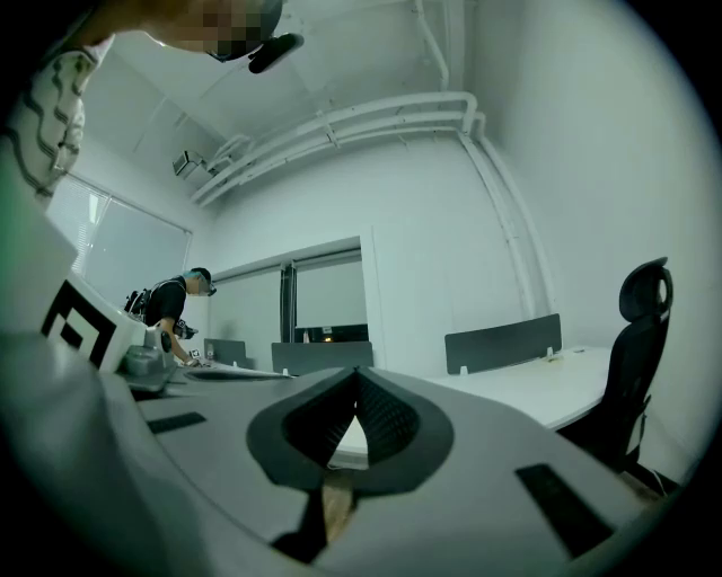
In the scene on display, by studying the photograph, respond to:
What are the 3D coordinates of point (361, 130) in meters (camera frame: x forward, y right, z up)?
(1.264, 0.028, 1.444)

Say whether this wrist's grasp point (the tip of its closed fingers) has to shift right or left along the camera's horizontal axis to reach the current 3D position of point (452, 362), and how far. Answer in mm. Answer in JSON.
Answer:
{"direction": "right", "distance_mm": 548}

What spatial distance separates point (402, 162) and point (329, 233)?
95.5cm

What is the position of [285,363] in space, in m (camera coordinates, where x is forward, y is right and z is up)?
(1.169, -0.546, -0.587)

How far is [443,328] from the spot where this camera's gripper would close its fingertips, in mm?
1102

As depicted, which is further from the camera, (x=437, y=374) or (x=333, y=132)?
(x=333, y=132)

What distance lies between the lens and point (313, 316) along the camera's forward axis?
1.468 m

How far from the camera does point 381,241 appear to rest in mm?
1254

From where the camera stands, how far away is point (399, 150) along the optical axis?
4.608 ft

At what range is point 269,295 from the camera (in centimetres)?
160.9

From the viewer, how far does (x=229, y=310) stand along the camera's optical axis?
1.739 metres

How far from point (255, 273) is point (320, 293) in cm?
86.0

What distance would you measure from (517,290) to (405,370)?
0.950 meters

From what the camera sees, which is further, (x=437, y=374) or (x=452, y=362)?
(x=437, y=374)

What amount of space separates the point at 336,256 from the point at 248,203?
4.888 feet

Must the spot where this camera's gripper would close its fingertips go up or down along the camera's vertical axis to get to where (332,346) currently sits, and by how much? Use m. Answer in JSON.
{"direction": "down", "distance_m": 0.351}

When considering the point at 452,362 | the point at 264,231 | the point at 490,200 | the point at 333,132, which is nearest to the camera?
the point at 452,362

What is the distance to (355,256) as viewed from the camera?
4.780 feet

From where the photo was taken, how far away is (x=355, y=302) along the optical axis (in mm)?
1379

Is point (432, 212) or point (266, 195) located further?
point (266, 195)

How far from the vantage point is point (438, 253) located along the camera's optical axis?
3.705 ft

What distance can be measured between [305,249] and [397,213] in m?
0.834

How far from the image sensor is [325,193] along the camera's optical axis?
59.52 inches

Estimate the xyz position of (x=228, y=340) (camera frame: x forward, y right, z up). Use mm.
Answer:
(1394, -1268, -540)

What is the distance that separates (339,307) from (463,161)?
1728 millimetres

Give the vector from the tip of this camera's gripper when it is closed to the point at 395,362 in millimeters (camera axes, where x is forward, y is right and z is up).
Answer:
(952, 249, -452)

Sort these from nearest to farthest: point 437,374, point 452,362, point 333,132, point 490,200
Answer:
point 452,362, point 437,374, point 490,200, point 333,132
